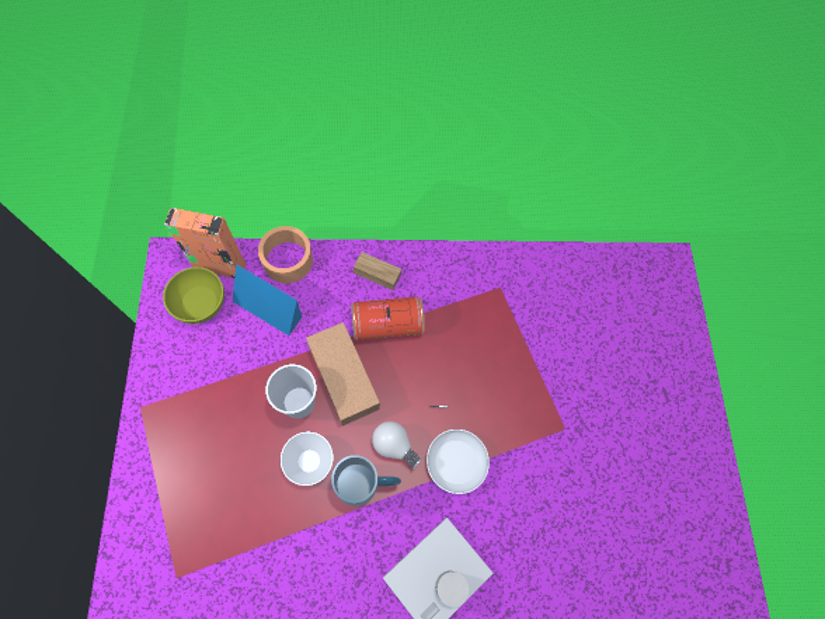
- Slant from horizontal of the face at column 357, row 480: 0°
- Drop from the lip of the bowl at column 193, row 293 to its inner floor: 1.5 inches
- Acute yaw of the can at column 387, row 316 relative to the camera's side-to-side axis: 7°
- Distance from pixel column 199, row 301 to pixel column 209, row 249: 4.8 inches
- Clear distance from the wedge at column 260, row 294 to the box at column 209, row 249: 0.4 inches
